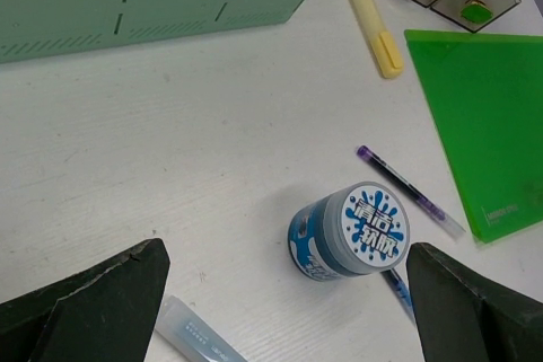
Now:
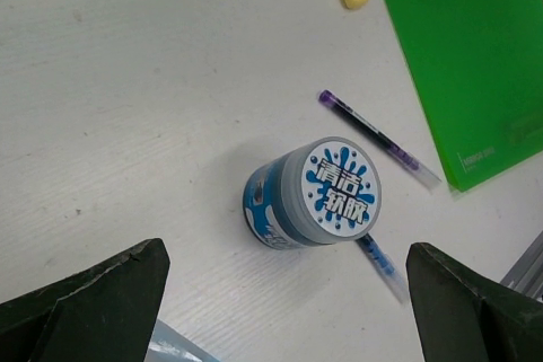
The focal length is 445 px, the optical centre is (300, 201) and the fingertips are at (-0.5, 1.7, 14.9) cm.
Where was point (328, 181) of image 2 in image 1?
[364, 218]
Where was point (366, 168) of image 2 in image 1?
[397, 210]
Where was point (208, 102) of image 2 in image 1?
[264, 149]
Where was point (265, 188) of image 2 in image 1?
[309, 223]
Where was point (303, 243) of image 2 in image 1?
[339, 272]
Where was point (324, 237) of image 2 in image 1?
[359, 266]
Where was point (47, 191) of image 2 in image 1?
[132, 213]
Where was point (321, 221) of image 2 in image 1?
[356, 251]
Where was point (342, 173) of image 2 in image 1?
[376, 212]
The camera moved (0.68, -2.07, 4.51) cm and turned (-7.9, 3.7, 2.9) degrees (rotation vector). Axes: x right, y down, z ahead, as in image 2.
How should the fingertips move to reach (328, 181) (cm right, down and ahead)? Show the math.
Same point in image 1: (364, 218)
Lens distortion: small
Without the rotation = (364, 218) rotated by (7.9, -3.7, -2.9) degrees = (334, 154)
Parallax in y = 154 - 181 = -27 px
Pixels from centre = 154 - 201 = -47 px
Depth = (focal length * move down - pixels from centre * move ahead) / parallax = (445 * (-2.07) - (-47) * 4.51) / (-27) = (-921.15 - (-211.97)) / (-27) = -709.18 / (-27) = 26.3 cm
Right of the camera = (x - centre x) * depth / focal length = (328 - 300) * 26.3 / 445 = 1.7 cm
Down from the camera = (y - centre y) * depth / focal length = (181 - 201) * 26.3 / 445 = -1.2 cm
Offset = (right, down, depth) - fingertips = (1.7, -1.2, 26.3) - (-0.5, 1.7, 14.9) = (2.2, -2.9, 11.4) cm
If I closed now, would that point be between the fingertips? no
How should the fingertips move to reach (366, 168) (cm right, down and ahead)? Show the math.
Same point in image 1: (397, 210)
Lens distortion: small
Without the rotation = (397, 210) rotated by (7.9, -3.7, -2.9) degrees = (367, 144)
Parallax in y = 144 - 168 = -24 px
Pixels from centre = 144 - 201 = -57 px
Depth = (focal length * move down - pixels from centre * move ahead) / parallax = (445 * (-2.07) - (-57) * 4.51) / (-24) = (-921.15 - (-257.07)) / (-24) = -664.08 / (-24) = 27.7 cm
Right of the camera = (x - centre x) * depth / focal length = (366 - 300) * 27.7 / 445 = 4.1 cm
Down from the camera = (y - centre y) * depth / focal length = (168 - 201) * 27.7 / 445 = -2.1 cm
Offset = (right, down, depth) - fingertips = (4.1, -2.1, 27.7) - (-0.5, 1.7, 14.9) = (4.6, -3.8, 12.8) cm
If I closed now, would that point be between the fingertips? no
